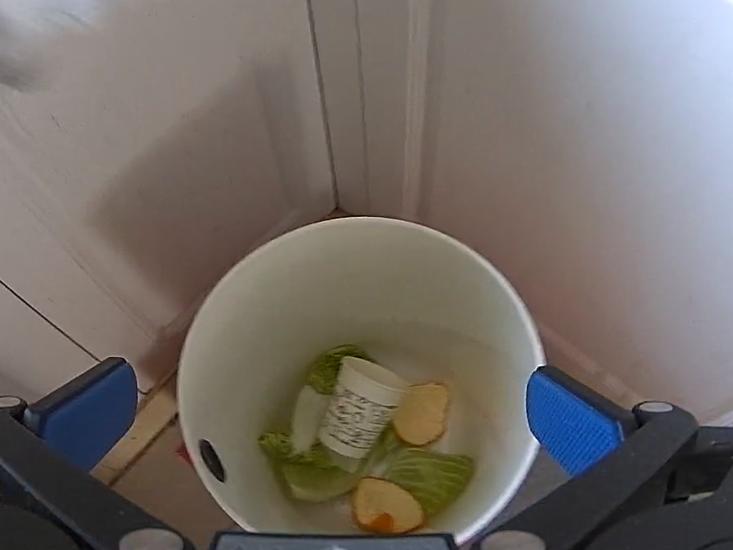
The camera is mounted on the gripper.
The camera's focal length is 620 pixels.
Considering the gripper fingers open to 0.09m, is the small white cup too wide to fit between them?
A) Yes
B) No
B) No
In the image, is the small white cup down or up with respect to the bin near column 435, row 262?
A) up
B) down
B) down
